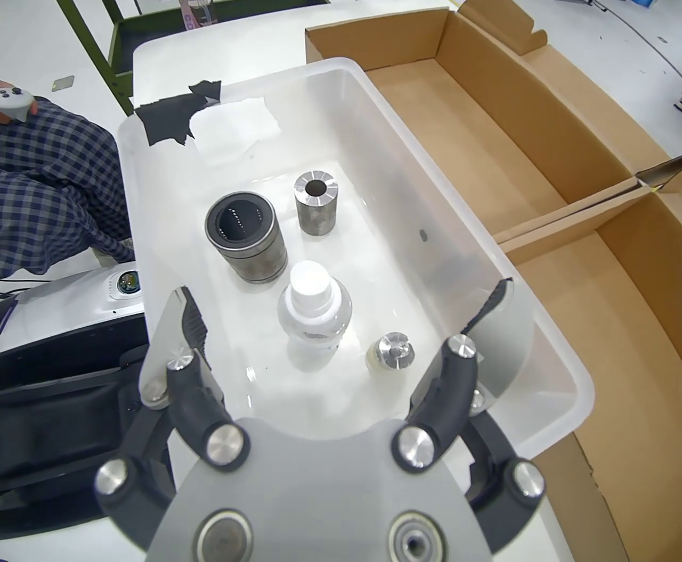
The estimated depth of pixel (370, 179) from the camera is 244 millimeters.
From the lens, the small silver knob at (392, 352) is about 171 millimeters away.
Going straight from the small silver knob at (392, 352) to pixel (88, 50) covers 816 millimeters.
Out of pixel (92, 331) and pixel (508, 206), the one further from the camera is pixel (92, 331).
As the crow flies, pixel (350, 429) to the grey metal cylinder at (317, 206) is 179 millimeters.
